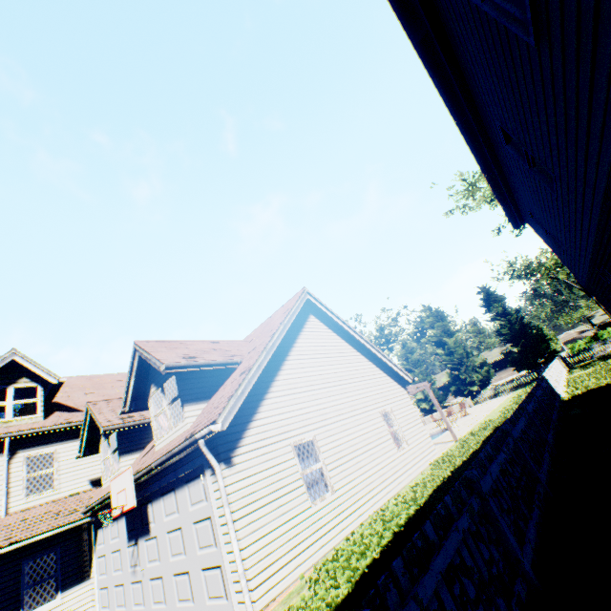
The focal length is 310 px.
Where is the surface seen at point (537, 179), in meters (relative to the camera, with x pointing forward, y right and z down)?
(6.09, 4.61, -2.52)

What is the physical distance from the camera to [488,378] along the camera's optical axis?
3772 centimetres

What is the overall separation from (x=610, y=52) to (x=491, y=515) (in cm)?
444

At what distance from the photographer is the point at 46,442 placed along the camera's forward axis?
12.5m

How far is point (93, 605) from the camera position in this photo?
430 inches

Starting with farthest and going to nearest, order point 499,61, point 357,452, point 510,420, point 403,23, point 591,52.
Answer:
point 357,452
point 510,420
point 403,23
point 499,61
point 591,52

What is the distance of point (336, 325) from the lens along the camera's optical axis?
13188mm

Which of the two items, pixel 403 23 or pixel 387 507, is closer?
pixel 403 23

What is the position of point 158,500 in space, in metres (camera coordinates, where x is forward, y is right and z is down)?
(8.52, -4.09, 5.45)

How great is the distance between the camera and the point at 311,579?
5.73 metres

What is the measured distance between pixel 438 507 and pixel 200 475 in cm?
609

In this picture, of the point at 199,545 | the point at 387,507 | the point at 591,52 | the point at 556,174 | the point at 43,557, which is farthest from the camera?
the point at 43,557

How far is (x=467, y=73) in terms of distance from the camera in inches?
206

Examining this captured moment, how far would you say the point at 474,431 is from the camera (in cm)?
1627

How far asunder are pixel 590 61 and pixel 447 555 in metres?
4.17

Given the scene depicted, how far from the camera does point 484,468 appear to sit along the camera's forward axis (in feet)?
13.9

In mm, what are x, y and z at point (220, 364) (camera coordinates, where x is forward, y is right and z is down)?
(9109, -2548, 1751)

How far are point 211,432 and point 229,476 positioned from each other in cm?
110

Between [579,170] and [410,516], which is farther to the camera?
[410,516]

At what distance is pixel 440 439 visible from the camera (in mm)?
18484

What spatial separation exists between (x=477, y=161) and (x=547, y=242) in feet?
17.2

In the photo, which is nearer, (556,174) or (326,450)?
(556,174)

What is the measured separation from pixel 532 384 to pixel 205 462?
34.1 m
